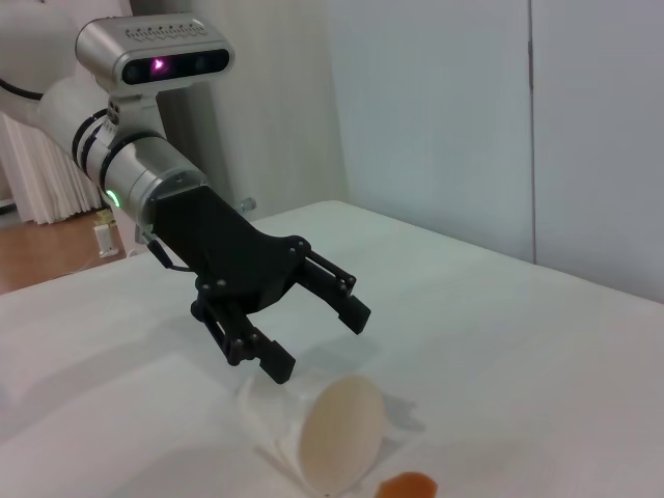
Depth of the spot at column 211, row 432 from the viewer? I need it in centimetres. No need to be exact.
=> 51 cm
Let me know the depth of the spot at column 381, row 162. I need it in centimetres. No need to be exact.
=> 98 cm
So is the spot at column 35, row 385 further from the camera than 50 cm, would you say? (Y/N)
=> Y
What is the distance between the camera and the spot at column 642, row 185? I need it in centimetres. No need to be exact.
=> 61 cm
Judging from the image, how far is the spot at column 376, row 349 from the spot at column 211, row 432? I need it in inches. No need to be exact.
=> 7 in
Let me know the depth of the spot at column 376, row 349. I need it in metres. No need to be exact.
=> 0.59 m
